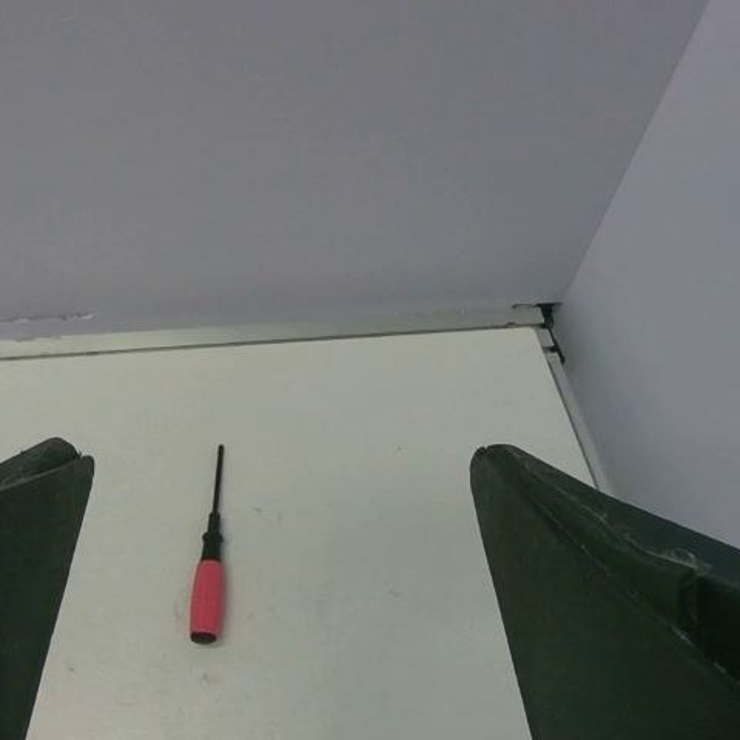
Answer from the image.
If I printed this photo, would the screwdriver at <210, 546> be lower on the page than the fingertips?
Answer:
yes
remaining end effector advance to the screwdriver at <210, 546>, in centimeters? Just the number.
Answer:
13.7
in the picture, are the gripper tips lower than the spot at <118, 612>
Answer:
no
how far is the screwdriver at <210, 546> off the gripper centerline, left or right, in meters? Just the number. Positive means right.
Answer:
-0.056
